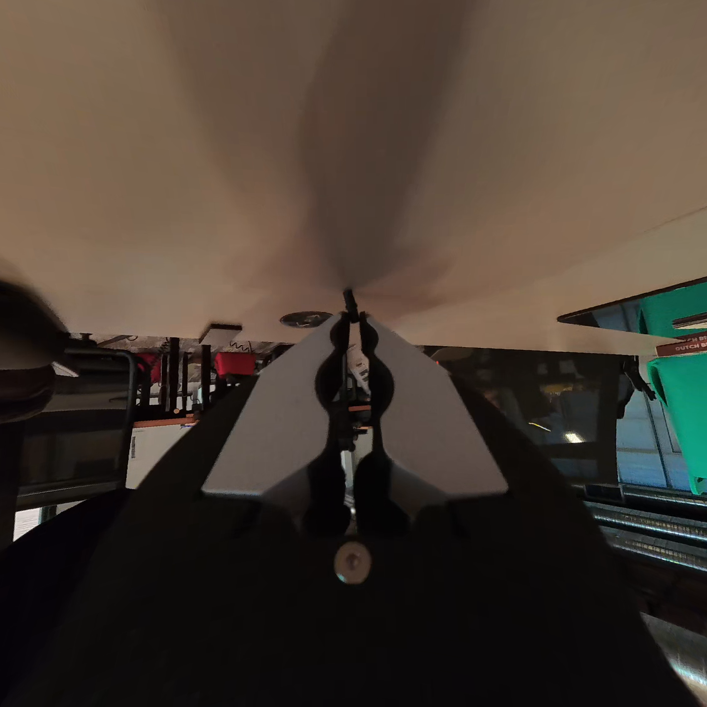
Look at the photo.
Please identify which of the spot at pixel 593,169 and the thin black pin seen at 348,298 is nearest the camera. the spot at pixel 593,169
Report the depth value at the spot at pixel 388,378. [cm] 9.5 centimeters
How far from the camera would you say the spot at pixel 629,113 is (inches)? 2.6 inches
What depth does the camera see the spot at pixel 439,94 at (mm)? 59 millimeters
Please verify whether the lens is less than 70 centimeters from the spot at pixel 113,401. no
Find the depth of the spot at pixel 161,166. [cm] 7.2 centimeters
